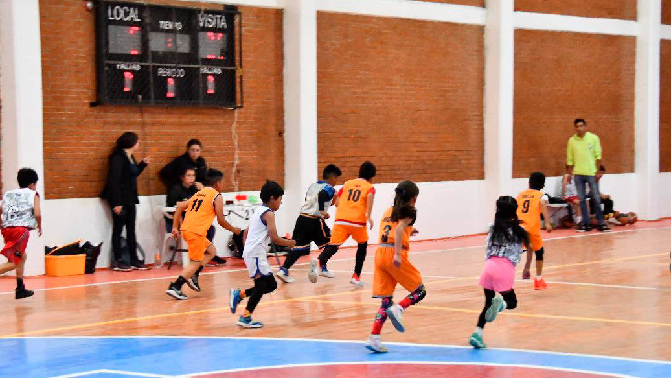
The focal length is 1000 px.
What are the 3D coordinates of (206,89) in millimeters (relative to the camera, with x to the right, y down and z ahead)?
(-2248, -1743, 17513)

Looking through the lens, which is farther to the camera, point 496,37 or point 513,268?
point 496,37

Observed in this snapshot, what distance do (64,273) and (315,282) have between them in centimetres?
427

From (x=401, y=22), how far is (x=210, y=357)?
41.3 feet

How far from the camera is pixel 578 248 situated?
724 inches

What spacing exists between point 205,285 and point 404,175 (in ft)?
23.7

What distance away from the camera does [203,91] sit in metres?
17.5

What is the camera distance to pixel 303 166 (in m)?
18.5

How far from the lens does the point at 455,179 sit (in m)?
21.6

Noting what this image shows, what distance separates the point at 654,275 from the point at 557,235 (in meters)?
6.85

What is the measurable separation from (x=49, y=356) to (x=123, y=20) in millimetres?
8481

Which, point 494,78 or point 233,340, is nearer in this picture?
point 233,340

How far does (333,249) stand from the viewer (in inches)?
573

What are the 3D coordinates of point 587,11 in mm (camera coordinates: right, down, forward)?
(6017, -4217, 23880)

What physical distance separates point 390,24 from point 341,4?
4.54ft

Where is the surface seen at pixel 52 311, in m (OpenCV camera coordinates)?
(-3.42, 1.48, 12.06)

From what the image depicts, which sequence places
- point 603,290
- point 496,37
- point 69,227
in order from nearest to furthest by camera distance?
point 603,290 < point 69,227 < point 496,37

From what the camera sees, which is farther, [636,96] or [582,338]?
[636,96]

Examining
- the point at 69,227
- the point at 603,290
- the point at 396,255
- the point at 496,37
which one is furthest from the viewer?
the point at 496,37

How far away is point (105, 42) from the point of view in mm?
16249

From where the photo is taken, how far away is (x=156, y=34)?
1688cm

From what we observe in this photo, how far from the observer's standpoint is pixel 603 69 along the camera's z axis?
2431 cm

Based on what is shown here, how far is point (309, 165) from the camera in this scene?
18669mm
